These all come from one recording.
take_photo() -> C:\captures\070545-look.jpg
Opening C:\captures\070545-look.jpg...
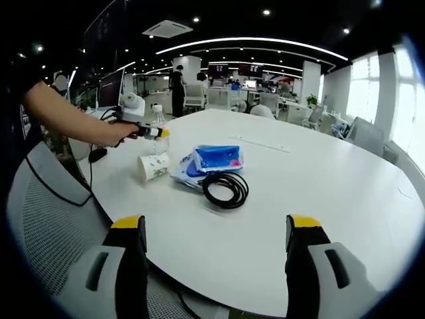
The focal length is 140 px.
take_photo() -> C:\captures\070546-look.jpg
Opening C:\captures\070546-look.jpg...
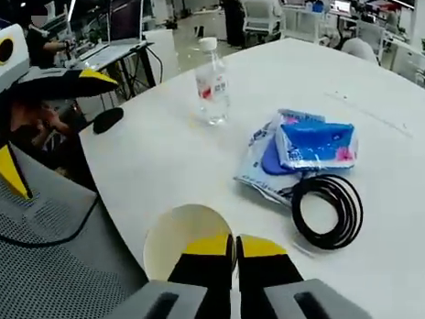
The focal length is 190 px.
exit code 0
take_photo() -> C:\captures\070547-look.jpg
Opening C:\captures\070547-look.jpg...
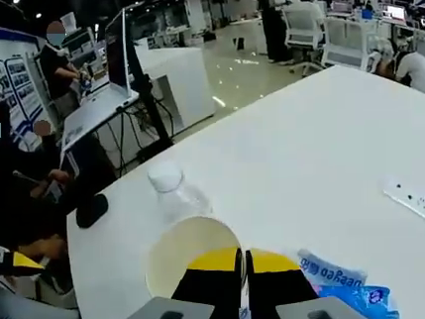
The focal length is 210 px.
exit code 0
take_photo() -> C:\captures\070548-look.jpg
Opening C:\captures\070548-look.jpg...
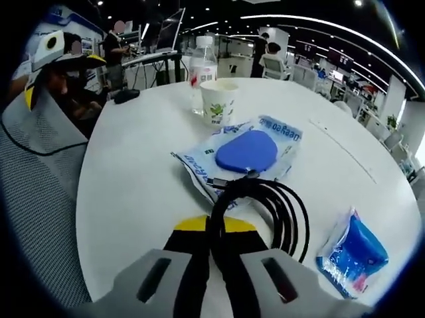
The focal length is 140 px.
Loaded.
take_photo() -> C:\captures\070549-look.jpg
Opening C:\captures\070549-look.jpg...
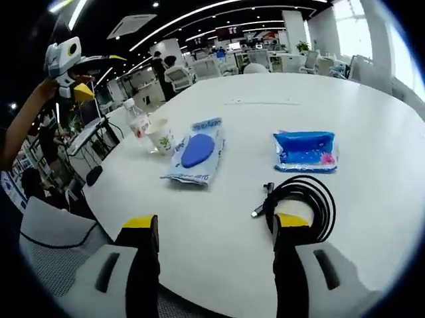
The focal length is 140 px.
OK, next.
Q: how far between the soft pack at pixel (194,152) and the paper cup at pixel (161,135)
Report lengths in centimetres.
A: I'd say 9.6 centimetres.
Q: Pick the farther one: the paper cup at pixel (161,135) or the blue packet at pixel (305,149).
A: The paper cup lies farther out.
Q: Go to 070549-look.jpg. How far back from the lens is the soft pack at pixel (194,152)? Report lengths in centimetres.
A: 33.2 centimetres.
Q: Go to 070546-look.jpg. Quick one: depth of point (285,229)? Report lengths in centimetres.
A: I'd estimate 23.2 centimetres.
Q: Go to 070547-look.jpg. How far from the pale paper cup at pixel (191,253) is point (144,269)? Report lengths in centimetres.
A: The distance is about 23.4 centimetres.
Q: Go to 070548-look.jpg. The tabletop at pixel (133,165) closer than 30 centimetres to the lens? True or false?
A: true
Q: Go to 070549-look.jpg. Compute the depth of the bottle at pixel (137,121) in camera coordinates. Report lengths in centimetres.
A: It's about 33.9 centimetres away.
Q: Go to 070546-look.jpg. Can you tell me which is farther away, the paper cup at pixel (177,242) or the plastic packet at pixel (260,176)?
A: The plastic packet is farther.
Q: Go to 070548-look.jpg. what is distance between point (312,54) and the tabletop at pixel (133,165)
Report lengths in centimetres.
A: Roughly 373.5 centimetres.
